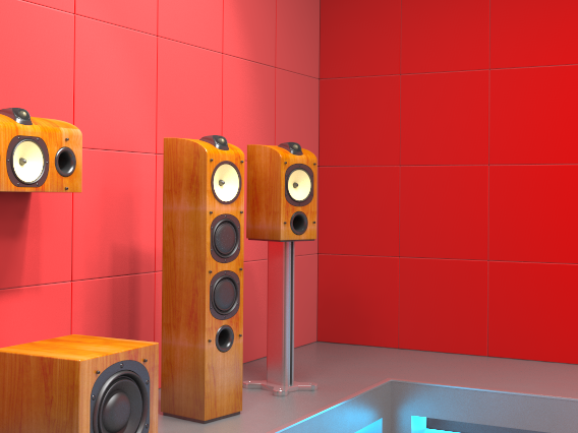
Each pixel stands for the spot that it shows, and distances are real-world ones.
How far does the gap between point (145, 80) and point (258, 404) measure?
1.40m

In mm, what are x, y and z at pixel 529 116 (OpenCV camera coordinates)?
(1230, -512, 4551)

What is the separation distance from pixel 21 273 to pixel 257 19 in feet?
6.42

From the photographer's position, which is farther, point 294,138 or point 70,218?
point 294,138

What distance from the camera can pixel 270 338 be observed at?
3907 mm

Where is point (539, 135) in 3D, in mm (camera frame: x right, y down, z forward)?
(1276, -411, 4529)

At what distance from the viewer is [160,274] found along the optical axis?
12.7ft

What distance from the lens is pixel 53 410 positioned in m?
2.61

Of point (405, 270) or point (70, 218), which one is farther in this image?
point (405, 270)

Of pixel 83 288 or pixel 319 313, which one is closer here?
pixel 83 288

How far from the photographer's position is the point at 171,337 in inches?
134

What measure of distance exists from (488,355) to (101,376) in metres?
2.59

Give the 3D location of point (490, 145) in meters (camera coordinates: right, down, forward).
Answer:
(1.05, -0.37, 4.65)

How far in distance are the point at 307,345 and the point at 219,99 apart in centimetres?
156

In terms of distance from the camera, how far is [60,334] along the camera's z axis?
337 cm

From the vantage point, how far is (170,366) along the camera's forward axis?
3400 mm

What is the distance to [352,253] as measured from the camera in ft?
16.6

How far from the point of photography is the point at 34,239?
3.24 m

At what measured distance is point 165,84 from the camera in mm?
3882

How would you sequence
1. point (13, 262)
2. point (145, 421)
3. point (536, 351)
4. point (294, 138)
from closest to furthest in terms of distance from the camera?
point (145, 421) < point (13, 262) < point (536, 351) < point (294, 138)

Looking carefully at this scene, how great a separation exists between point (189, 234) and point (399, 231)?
6.09 ft

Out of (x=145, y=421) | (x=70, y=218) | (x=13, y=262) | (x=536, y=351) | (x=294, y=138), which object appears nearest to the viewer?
(x=145, y=421)

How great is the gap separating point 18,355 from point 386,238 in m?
2.65
